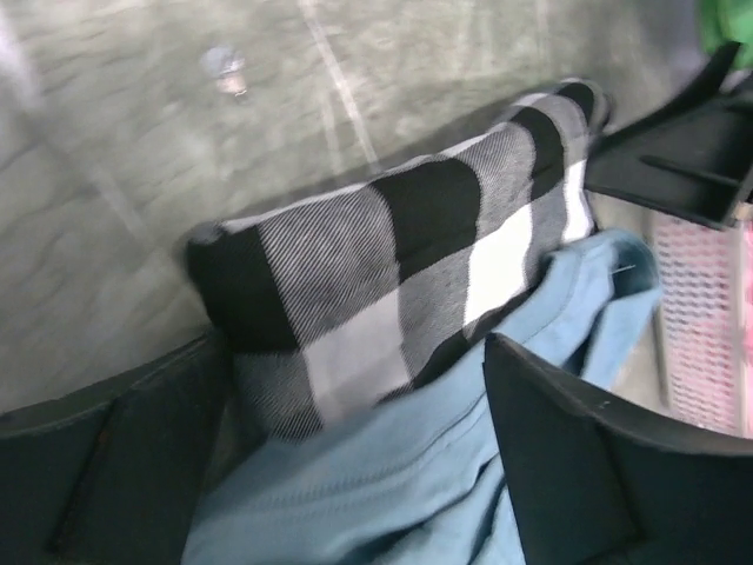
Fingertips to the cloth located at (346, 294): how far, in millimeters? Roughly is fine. 19 millimeters
